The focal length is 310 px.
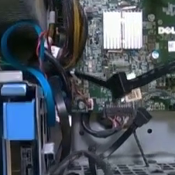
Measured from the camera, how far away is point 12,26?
27.0cm

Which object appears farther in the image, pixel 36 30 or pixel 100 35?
pixel 100 35

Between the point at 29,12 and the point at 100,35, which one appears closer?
the point at 29,12

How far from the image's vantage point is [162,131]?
36.5cm

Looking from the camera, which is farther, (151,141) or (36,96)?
(151,141)

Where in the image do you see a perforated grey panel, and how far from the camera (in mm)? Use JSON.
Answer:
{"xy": [143, 172], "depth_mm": 309}

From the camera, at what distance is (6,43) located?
0.278 metres

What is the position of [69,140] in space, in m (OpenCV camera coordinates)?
(-0.015, 0.044, 0.250)

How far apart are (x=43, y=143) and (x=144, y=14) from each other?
0.195m

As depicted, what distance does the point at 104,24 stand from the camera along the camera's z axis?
346 millimetres

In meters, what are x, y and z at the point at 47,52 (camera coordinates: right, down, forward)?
(-0.035, -0.030, 0.270)

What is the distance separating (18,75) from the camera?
0.212 m

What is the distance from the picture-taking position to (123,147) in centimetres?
35.9

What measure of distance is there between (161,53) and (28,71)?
0.165 metres

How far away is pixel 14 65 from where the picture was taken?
274mm

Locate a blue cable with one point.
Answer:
(4, 43)

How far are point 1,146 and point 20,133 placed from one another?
0.151m

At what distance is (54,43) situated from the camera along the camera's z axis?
0.347 meters
